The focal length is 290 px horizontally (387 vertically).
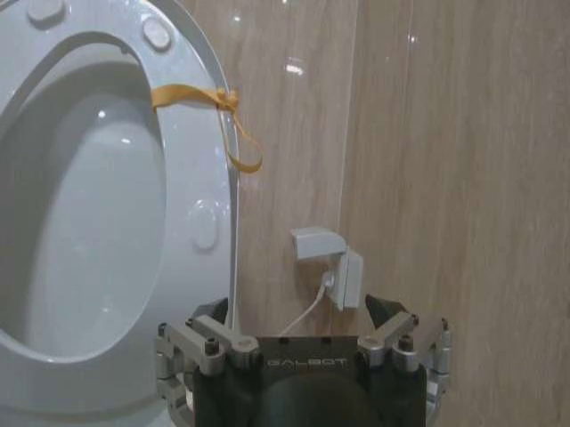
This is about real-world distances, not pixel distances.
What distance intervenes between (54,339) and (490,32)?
2.200ft

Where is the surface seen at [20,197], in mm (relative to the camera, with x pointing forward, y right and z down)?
(363, -342, -19)

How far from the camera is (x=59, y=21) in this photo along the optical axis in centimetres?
35.8

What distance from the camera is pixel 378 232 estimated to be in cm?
63.7

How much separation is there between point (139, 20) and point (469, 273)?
1.706 feet

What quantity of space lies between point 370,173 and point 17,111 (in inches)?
25.07

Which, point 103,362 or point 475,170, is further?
point 475,170

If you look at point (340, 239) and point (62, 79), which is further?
point (340, 239)

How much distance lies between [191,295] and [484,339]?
0.37 meters

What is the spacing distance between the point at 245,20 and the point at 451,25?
18.54 inches

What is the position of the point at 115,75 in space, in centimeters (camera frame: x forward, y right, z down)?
(40.1, -24.4, -15.1)

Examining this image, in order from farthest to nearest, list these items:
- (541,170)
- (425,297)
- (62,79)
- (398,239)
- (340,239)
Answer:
1. (340,239)
2. (398,239)
3. (425,297)
4. (62,79)
5. (541,170)

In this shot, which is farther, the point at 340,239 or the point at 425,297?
the point at 340,239

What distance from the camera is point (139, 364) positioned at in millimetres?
342

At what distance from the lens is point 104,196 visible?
1.334 ft

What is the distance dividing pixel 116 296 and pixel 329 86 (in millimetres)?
611

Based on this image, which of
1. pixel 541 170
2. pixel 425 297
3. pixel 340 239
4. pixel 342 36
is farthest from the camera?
pixel 342 36

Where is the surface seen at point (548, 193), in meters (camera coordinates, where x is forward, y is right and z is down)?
(0.308, 0.282, -0.020)

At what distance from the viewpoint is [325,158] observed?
0.75m

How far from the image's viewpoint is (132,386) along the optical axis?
35.2 cm

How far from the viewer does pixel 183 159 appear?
354mm

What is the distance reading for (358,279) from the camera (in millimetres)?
658

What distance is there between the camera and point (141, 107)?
1.372 ft
